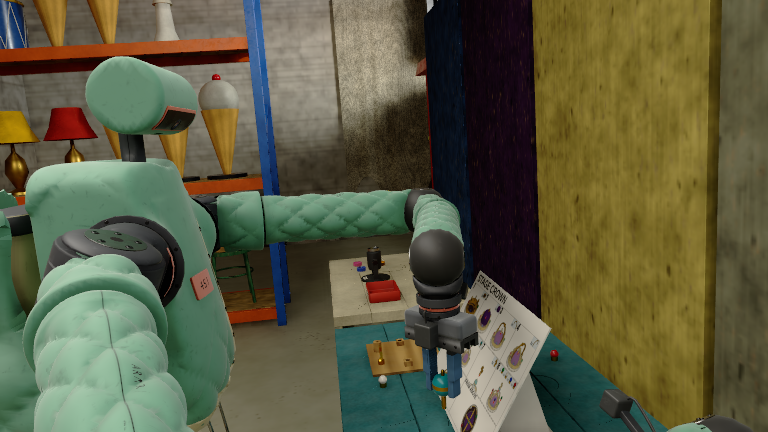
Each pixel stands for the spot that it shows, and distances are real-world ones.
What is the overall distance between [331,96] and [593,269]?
5.701 meters

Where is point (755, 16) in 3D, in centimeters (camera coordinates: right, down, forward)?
(94.3, -50.6, 133.4)

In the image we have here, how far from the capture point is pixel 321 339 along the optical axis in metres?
3.877

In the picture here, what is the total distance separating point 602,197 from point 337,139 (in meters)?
5.647

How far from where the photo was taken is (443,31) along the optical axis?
4305mm

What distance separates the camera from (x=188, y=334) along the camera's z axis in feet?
2.715

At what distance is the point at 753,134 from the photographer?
1373 mm

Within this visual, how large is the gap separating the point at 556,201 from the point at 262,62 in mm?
2981

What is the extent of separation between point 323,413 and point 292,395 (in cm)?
30.7

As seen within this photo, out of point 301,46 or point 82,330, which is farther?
point 301,46

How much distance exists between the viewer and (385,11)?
283.25 inches

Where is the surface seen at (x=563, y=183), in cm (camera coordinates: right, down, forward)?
(83.9, -15.2, 245.7)

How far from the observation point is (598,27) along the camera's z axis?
6.694ft

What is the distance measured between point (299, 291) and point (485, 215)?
7.484 feet

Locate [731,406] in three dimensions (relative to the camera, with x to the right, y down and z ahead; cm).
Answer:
(101.6, 55.7, 153.8)

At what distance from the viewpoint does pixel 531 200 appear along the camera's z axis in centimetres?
282.4

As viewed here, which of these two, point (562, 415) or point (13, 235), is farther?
point (562, 415)

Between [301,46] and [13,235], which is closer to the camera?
[13,235]

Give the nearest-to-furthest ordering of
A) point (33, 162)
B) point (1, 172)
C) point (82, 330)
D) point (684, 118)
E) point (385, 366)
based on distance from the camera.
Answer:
point (82, 330), point (385, 366), point (684, 118), point (1, 172), point (33, 162)

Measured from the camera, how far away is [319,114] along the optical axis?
7.383m

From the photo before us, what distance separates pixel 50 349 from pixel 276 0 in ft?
24.253

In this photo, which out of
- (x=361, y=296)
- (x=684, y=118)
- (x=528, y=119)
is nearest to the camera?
(x=684, y=118)

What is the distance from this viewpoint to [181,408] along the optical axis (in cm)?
39.8
